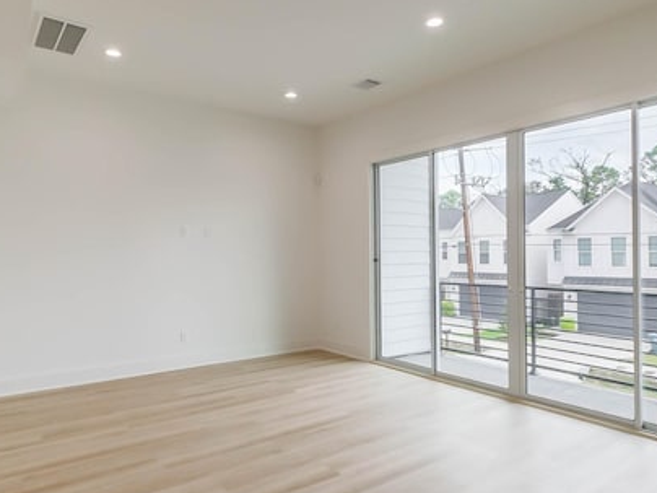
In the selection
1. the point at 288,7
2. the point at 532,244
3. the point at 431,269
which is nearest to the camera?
the point at 288,7

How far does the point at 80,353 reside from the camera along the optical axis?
457 cm

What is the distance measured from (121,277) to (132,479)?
265 cm

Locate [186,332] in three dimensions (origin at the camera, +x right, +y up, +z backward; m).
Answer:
(-1.61, -0.98, -5.23)

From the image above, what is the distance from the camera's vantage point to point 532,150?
411 cm

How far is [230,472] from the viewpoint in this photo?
268 centimetres

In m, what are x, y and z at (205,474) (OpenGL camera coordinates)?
(-0.71, -1.32, -2.66)

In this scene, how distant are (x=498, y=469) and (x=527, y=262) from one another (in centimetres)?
196

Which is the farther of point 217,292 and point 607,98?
point 217,292

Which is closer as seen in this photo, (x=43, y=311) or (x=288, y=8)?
(x=288, y=8)

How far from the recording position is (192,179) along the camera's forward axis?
535cm

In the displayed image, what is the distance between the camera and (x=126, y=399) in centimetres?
405

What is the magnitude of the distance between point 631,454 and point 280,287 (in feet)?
13.2

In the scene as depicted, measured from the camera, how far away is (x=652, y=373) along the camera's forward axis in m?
3.43

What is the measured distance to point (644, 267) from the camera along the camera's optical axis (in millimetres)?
3447

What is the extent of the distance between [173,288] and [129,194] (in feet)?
3.65

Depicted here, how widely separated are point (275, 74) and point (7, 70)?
2182 millimetres

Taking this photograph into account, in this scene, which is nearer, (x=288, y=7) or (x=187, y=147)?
(x=288, y=7)

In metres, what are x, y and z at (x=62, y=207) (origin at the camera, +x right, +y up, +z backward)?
(-2.60, 0.38, -4.52)

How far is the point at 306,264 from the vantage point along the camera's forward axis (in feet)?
20.5

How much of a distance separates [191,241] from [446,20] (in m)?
3.43

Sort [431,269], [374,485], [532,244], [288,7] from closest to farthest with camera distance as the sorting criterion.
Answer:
[374,485], [288,7], [532,244], [431,269]

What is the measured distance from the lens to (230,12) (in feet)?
11.0
